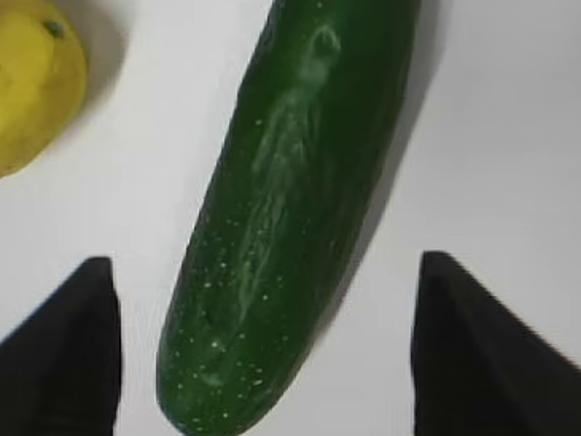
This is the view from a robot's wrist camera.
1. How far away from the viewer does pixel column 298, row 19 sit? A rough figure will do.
18cm.
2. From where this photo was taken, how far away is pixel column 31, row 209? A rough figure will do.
26cm.
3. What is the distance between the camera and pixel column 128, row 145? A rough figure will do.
24cm.
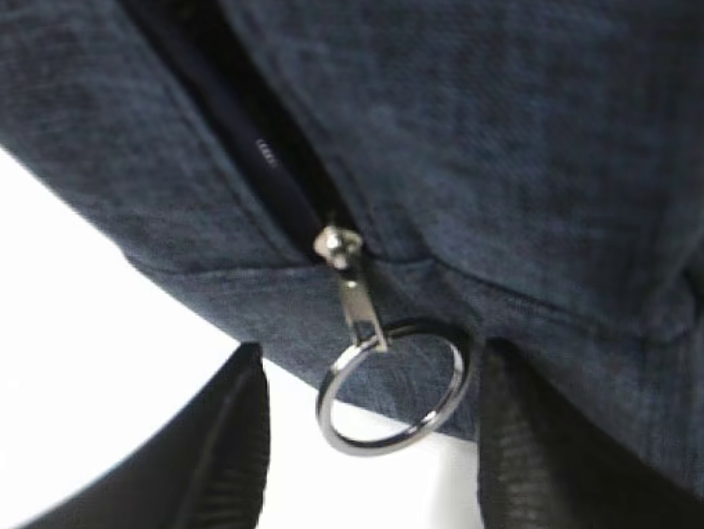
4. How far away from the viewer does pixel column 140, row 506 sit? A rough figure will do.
7cm.
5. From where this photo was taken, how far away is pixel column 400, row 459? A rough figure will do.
18cm.
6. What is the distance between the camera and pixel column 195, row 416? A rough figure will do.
9cm.
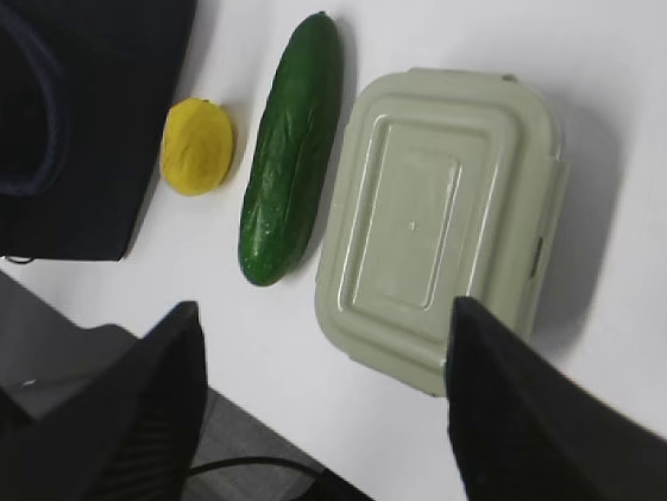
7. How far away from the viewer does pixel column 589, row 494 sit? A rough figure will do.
6cm.
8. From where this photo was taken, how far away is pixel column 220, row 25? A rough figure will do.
42cm.
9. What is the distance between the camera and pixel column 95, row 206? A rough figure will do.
44cm.
